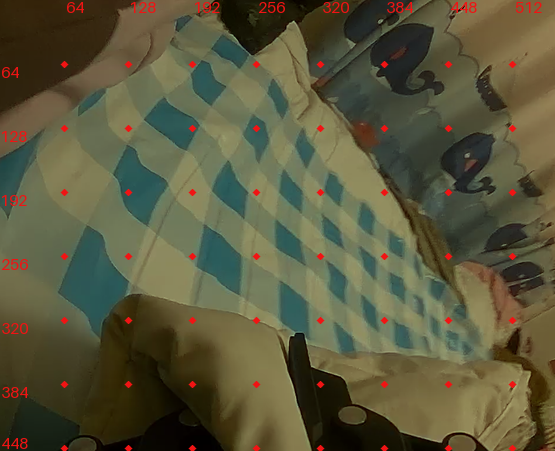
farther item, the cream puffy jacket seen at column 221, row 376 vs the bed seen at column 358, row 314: the bed
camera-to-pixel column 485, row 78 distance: 893 millimetres
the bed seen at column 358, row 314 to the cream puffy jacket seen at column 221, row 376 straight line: 490 millimetres
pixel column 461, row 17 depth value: 797 millimetres
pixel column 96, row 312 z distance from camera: 171 millimetres
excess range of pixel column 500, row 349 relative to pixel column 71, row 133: 1120 millimetres
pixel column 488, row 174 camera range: 1064 millimetres
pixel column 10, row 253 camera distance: 128 millimetres
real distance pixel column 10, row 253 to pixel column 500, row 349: 1700 millimetres
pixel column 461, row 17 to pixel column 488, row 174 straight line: 523 millimetres
